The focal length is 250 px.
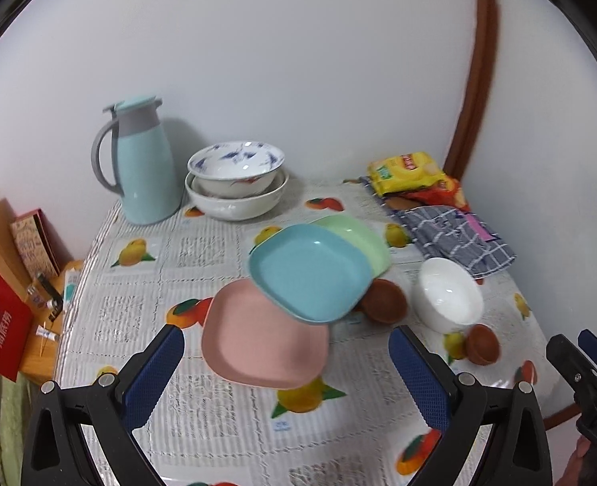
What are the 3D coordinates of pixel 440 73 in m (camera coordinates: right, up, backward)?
(0.401, 0.479, -0.480)

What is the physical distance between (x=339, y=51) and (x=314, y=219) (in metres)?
0.391

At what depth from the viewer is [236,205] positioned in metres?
0.382

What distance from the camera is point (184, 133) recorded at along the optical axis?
454 millimetres

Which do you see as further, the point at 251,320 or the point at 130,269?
the point at 130,269

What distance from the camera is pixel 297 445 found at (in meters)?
0.189

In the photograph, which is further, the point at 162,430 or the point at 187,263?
the point at 187,263

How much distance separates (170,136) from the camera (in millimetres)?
445

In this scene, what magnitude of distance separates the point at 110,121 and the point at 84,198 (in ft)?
0.994

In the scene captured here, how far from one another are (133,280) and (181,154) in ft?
1.004

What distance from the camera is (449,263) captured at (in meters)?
0.342

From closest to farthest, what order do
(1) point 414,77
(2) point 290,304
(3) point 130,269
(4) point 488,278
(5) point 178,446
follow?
(5) point 178,446 → (2) point 290,304 → (3) point 130,269 → (4) point 488,278 → (1) point 414,77

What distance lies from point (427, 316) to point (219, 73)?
56.4 centimetres

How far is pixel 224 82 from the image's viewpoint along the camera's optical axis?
0.410 meters

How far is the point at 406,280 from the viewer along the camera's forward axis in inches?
15.02

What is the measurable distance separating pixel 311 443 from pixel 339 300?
169 mm

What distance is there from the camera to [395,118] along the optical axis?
55.8 centimetres

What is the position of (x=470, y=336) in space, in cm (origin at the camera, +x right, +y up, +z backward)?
(25.6, -13.1, -27.8)

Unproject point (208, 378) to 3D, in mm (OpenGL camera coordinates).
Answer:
(-102, -153, -234)

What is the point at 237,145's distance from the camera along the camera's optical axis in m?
0.490

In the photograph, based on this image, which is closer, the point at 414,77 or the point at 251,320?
the point at 251,320

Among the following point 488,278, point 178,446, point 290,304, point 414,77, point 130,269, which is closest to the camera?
point 178,446

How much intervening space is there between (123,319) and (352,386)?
0.314 meters
